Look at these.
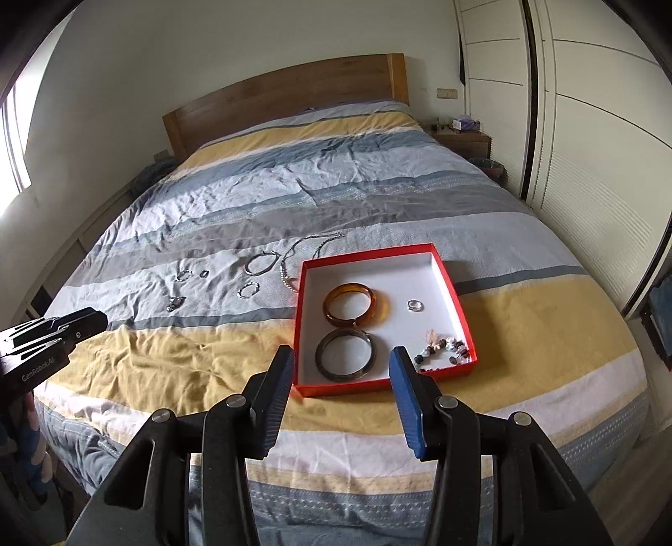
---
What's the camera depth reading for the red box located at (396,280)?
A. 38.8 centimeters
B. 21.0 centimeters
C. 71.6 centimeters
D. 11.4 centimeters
A
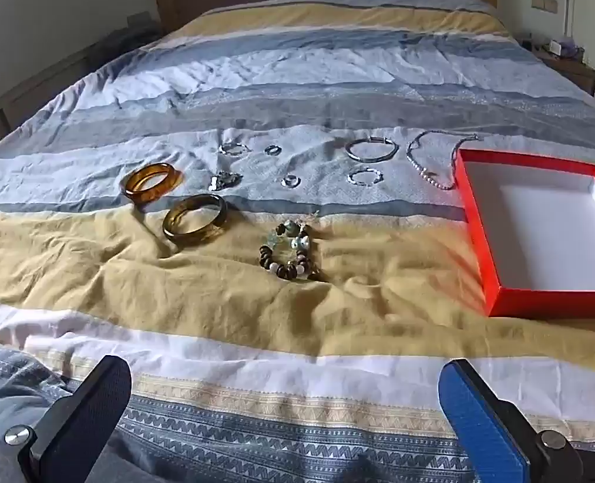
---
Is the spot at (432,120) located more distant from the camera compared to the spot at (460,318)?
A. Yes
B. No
A
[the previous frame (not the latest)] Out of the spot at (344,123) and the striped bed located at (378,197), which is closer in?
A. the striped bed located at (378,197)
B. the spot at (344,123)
A
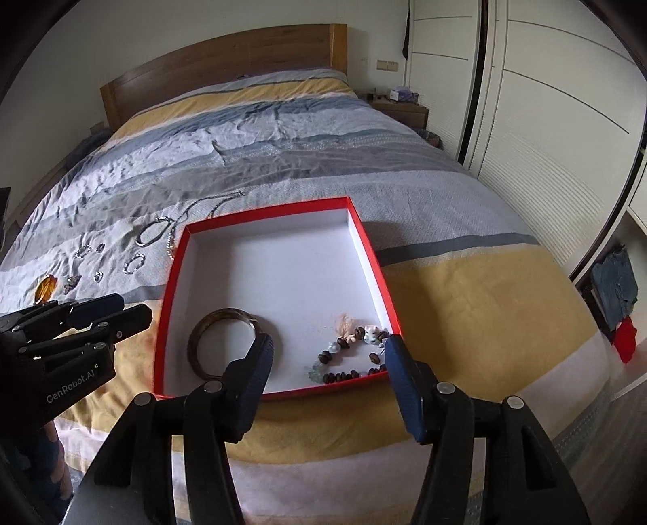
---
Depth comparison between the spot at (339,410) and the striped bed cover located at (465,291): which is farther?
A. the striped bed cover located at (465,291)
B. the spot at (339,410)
A
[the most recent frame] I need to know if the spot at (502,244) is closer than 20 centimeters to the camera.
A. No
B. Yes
A
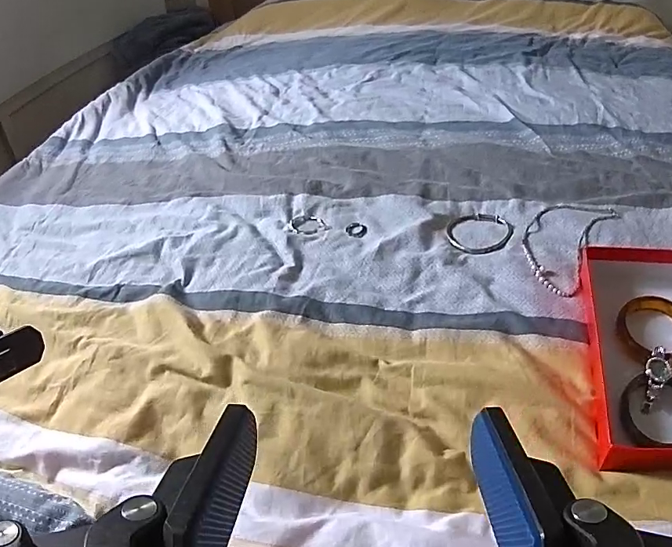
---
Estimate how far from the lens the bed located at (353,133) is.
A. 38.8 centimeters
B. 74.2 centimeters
B
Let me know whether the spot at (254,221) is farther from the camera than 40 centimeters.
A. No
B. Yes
B
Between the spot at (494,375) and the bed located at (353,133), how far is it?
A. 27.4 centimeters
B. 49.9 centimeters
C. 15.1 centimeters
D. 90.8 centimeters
B
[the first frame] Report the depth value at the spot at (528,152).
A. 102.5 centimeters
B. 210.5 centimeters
A
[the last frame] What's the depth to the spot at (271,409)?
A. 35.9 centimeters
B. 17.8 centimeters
A
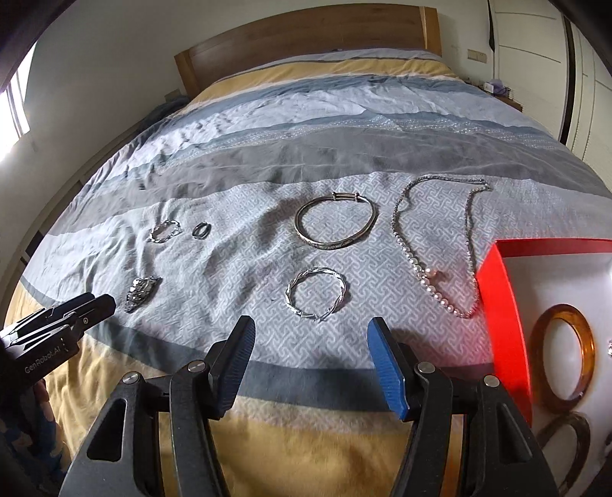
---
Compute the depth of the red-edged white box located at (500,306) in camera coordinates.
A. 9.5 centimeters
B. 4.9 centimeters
A
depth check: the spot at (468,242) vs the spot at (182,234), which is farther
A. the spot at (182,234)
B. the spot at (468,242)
A
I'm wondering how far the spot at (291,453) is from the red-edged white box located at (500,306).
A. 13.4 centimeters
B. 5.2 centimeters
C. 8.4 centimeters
A
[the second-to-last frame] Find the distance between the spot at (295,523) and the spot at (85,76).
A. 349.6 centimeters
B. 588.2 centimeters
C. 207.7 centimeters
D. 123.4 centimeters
C
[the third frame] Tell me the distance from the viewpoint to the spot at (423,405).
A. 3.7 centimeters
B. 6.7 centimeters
B
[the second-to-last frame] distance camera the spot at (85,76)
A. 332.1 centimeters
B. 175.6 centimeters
B
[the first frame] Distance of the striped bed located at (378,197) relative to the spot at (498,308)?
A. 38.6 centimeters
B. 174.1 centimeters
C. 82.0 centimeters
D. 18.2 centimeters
A
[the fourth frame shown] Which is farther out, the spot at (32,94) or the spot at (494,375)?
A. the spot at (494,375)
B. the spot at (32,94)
B
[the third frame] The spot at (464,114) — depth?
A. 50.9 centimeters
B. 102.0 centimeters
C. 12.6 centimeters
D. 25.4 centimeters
B
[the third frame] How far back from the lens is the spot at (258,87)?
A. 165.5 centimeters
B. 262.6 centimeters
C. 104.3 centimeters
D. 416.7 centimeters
C
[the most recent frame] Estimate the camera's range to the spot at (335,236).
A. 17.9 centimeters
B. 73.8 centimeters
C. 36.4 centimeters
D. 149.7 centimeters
A
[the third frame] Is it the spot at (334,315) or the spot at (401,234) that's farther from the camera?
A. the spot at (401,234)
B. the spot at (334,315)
A
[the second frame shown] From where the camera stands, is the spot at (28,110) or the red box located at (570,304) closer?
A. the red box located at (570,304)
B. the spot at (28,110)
A
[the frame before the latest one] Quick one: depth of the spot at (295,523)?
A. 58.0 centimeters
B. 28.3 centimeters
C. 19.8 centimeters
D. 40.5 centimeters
B
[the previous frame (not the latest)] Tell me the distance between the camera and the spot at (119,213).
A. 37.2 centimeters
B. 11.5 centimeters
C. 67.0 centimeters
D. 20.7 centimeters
C
